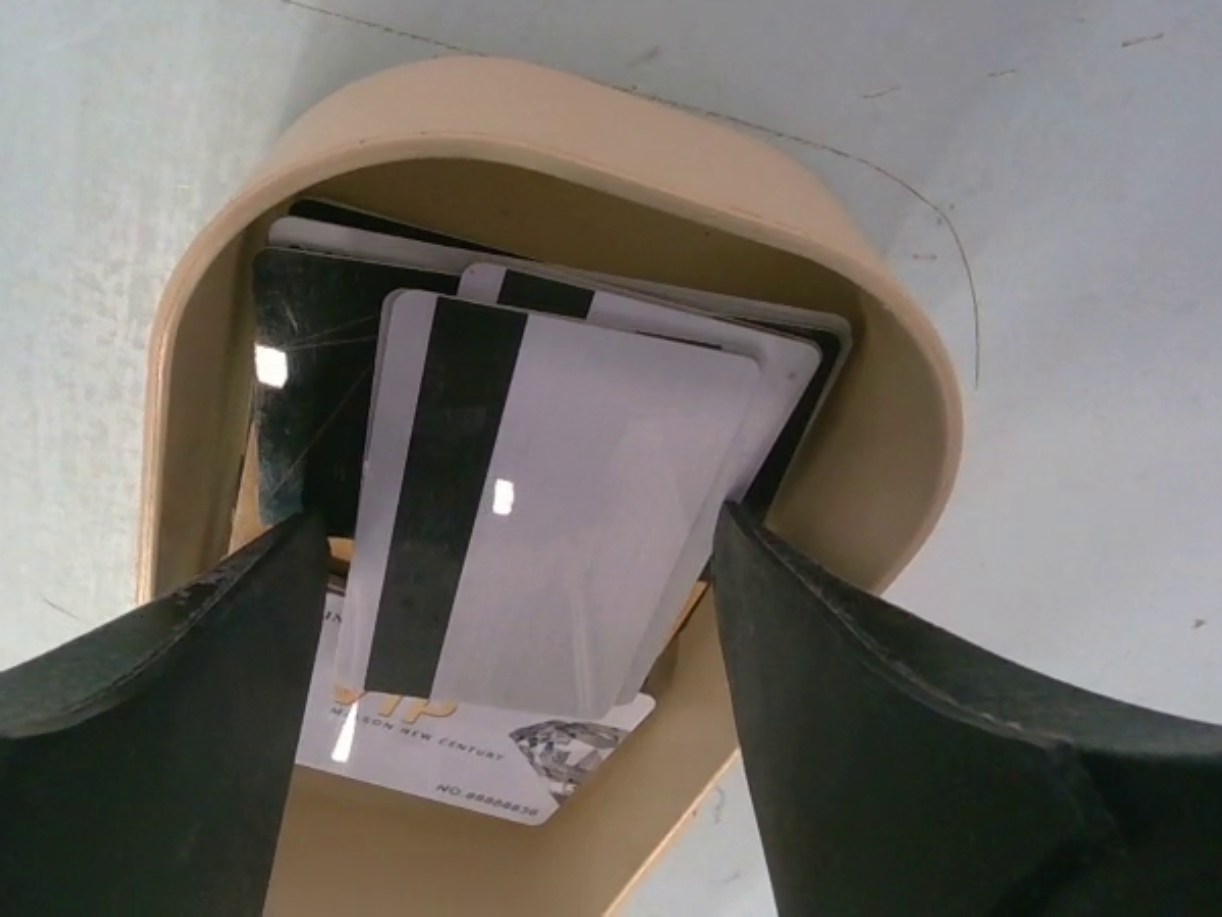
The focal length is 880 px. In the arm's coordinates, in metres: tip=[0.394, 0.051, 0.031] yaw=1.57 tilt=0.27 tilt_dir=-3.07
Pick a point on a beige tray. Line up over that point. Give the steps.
Beige tray: pixel (479, 147)
Spot straight below the gripper: (517, 527)
Gap right in the image ≈ -0.003 m
Gap up in the image ≈ 0.073 m
Image right, in the arm's axes = (cos(yaw), sin(yaw)) = (cos(1.57), sin(1.57)) = (0.001, 1.000)
Image up, in the arm's axes = (-sin(yaw), cos(yaw)) = (-1.000, 0.001)
Move = gap right × image right + gap up × image up = -0.003 × (0.001, 1.000) + 0.073 × (-1.000, 0.001) = (-0.073, -0.003) m
Goal = tip + move = (0.394, 0.051) + (-0.073, -0.003) = (0.321, 0.048) m
Length of the move = √((-0.073)² + (-0.003)²) = 0.073 m
Lined up before moving (within 0.02 m)? 0.073 ≥ 0.02, so no
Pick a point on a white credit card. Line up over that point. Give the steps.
White credit card: pixel (552, 422)
Spot straight below the gripper: (517, 527)
Gap right in the image ≈ 0.005 m
Gap up in the image ≈ 0.024 m
Image right, in the arm's axes = (cos(yaw), sin(yaw)) = (cos(1.57), sin(1.57)) = (0.001, 1.000)
Image up, in the arm's axes = (-sin(yaw), cos(yaw)) = (-1.000, 0.001)
Move = gap right × image right + gap up × image up = 0.005 × (0.001, 1.000) + 0.024 × (-1.000, 0.001) = (-0.024, 0.005) m
Goal = tip + move = (0.394, 0.051) + (-0.024, 0.005) = (0.370, 0.056) m
Length of the move = √((-0.024)² + 0.005²) = 0.025 m
Lined up before moving (within 0.02 m)? 0.025 ≥ 0.02, so no
